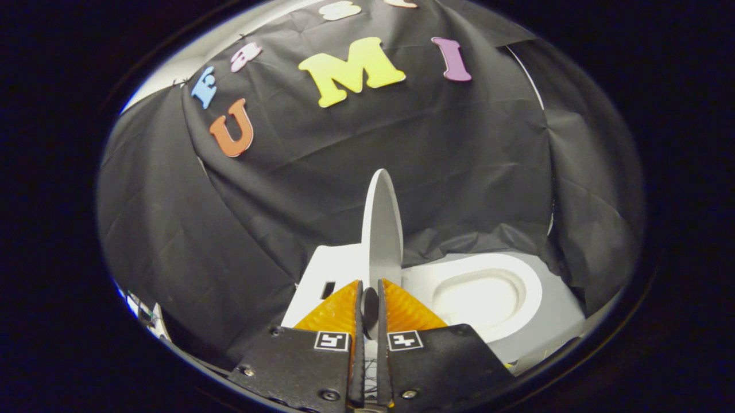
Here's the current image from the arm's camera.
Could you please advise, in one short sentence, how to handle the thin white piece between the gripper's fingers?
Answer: Keep a gentle but steady grip on its edge and move it slowly so it doesn't slip or bend.
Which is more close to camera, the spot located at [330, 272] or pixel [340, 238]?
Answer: spot located at [330, 272]
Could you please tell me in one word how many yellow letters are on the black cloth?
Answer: One
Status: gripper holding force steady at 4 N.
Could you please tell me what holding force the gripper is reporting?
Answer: The gripper is reporting a holding force of 4 N.
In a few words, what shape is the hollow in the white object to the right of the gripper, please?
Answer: A rounded oval
